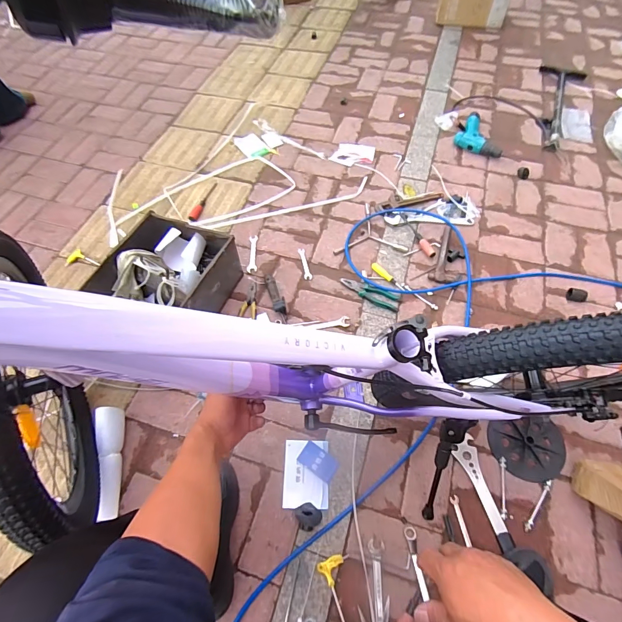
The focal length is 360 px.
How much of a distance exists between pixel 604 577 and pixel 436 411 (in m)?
0.505

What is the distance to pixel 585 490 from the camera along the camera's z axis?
748mm

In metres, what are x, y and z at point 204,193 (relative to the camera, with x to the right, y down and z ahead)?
(-0.388, -0.426, 1.300)

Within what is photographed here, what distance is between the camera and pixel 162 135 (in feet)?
4.916

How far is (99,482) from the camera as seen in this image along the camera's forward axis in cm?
78.4

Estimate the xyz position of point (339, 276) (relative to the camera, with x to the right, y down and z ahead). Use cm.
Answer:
(8.7, -10.5, 109.6)

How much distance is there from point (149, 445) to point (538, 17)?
2.751 m

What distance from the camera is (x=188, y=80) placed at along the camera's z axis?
1713 mm

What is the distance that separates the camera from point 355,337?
1.314ft

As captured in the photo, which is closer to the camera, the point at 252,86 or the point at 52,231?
the point at 52,231

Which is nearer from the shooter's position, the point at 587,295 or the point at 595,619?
the point at 595,619

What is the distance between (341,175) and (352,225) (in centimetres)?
25.7

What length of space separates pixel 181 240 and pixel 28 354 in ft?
2.638

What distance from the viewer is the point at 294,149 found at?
1.418 metres

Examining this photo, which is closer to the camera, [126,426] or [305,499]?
[305,499]

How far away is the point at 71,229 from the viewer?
1.257 metres

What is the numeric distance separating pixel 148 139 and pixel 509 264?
1.459m

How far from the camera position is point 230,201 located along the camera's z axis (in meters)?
1.286

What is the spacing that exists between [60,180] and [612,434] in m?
1.928

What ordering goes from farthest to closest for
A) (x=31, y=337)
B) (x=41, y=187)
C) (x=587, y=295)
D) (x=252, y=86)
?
1. (x=252, y=86)
2. (x=41, y=187)
3. (x=587, y=295)
4. (x=31, y=337)

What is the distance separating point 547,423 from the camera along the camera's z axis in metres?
0.857

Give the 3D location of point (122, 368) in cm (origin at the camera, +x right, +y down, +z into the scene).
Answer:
(-19.9, 6.0, 37.6)

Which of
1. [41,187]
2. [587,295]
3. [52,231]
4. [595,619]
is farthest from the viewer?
[41,187]
